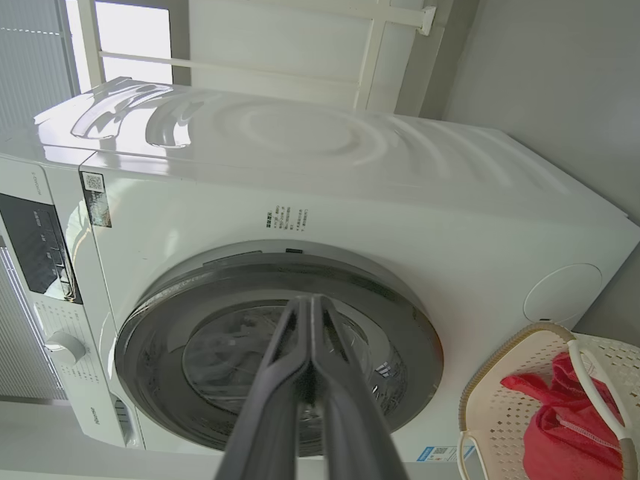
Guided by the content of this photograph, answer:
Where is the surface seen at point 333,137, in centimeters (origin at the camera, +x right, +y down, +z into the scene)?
(1.8, -15.8, 56.6)

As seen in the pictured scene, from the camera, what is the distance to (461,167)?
53.5 centimetres

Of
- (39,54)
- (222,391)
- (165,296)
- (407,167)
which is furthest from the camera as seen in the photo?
(39,54)

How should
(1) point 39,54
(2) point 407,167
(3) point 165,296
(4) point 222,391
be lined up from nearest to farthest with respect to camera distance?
(3) point 165,296
(2) point 407,167
(4) point 222,391
(1) point 39,54

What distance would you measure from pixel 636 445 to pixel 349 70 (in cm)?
113.4

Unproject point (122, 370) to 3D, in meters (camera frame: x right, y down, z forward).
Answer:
(-0.276, 0.182, 0.481)

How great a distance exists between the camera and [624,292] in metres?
0.504

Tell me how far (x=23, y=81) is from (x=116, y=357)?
114.6cm

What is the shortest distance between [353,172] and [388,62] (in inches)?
33.21

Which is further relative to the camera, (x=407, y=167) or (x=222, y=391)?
(x=222, y=391)

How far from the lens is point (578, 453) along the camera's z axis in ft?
1.342

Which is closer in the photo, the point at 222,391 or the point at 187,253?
the point at 187,253

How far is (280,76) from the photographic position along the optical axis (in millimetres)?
1152

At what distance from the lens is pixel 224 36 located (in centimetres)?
109.3

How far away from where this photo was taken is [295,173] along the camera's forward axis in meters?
0.435

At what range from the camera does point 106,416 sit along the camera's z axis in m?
0.633

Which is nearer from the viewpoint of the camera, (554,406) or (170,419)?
(554,406)

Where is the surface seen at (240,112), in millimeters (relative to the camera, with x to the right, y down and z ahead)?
(-137, -213, 603)

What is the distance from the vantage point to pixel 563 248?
461mm

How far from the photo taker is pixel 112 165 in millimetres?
387

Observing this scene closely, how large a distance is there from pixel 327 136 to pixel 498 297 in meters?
0.334

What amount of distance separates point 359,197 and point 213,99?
1.294 ft

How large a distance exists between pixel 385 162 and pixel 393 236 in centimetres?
12.4
